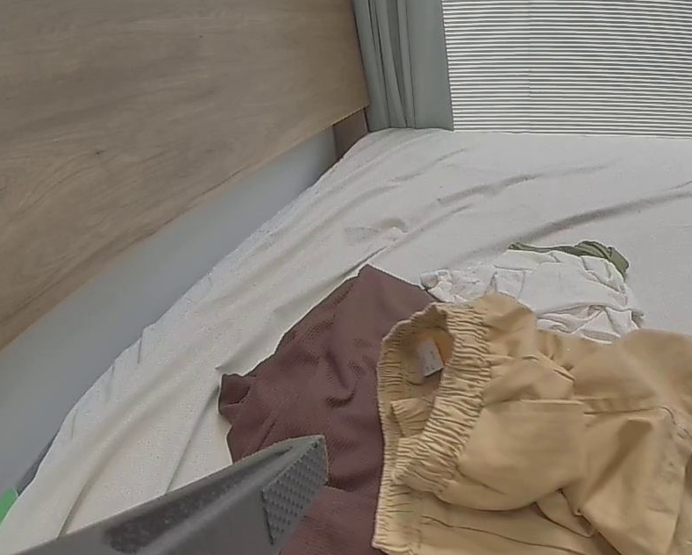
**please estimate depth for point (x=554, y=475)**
About 25.2 cm.

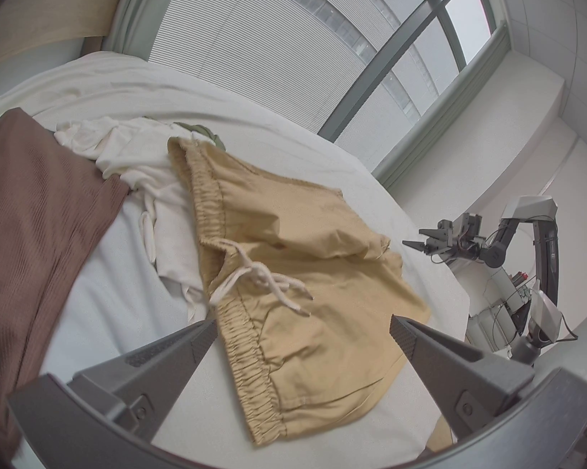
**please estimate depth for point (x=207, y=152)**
About 20.9 cm.

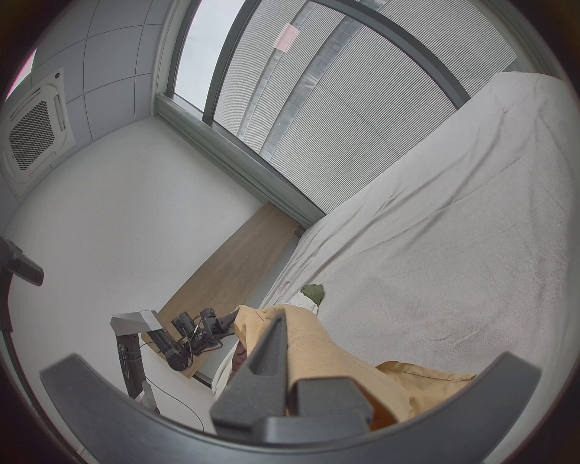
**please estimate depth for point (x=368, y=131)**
About 86.8 cm.

